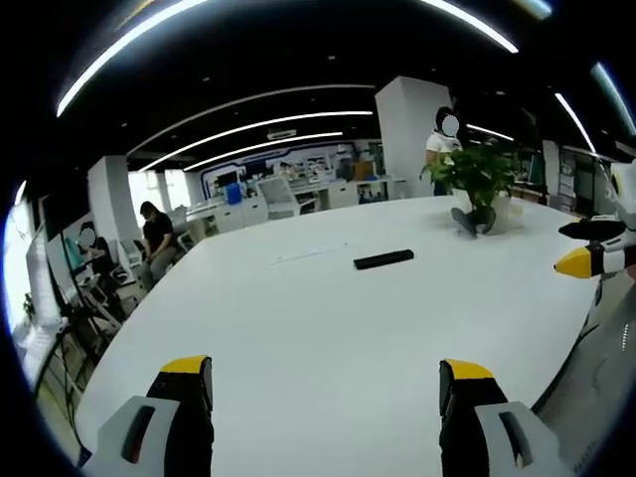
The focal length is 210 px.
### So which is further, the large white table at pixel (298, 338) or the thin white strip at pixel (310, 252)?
The thin white strip.

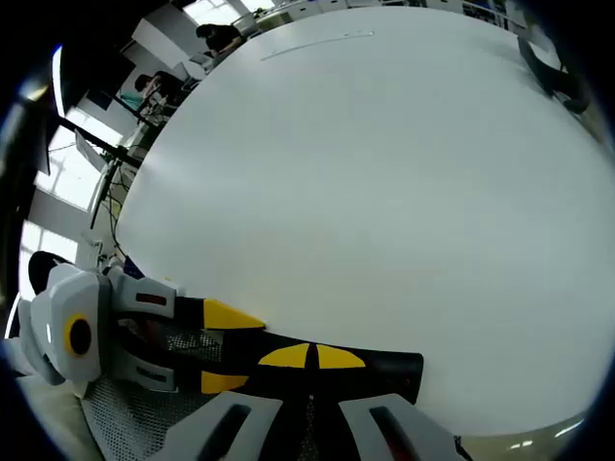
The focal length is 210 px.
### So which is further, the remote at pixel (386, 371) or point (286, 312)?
Point (286, 312).

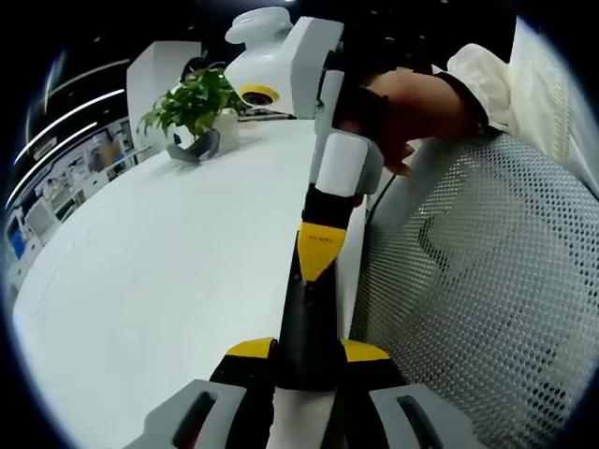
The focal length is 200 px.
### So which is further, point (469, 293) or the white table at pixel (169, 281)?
The white table at pixel (169, 281).

